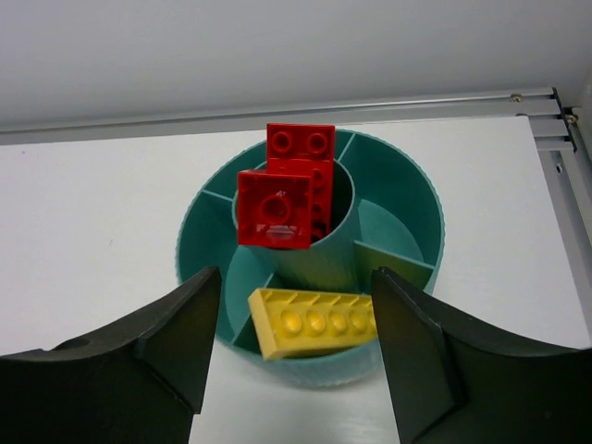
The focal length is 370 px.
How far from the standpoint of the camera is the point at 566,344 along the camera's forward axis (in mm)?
225

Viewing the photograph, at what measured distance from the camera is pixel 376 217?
26.4 centimetres

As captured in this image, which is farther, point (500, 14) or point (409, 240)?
point (500, 14)

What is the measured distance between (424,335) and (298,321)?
0.093 metres

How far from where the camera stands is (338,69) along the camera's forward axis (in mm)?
402

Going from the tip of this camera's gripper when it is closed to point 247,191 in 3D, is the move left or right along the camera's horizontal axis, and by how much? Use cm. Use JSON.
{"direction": "left", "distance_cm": 2.1}

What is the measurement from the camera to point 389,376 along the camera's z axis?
0.406 ft

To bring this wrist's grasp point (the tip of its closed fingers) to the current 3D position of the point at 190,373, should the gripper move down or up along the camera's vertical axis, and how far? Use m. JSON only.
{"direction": "down", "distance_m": 0.022}

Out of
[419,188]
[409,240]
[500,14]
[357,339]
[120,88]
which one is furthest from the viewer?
[120,88]

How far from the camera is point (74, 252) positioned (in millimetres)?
350

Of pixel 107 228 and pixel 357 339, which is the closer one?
pixel 357 339

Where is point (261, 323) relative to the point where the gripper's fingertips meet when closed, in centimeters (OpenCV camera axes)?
(-1.6, 2.2, 1.5)

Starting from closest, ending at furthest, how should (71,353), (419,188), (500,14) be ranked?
(71,353) → (419,188) → (500,14)

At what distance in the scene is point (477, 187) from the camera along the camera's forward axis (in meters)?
0.300

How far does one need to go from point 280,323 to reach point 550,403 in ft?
0.412

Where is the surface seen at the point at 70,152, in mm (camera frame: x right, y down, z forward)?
(-285, -91, 442)

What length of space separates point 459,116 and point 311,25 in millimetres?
177

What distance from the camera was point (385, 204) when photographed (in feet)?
0.856

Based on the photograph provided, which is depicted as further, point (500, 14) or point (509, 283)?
point (500, 14)

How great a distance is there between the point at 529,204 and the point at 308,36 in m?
0.266

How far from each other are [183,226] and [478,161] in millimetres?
251

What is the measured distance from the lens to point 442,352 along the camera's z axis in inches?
3.10

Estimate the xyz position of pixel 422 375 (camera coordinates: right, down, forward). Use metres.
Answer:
(0.030, 0.037, 0.091)

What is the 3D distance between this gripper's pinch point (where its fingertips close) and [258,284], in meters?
0.117

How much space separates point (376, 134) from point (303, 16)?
0.457 ft

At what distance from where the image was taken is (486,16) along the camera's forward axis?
339mm

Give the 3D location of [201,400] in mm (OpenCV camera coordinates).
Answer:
(-34, 58, 121)
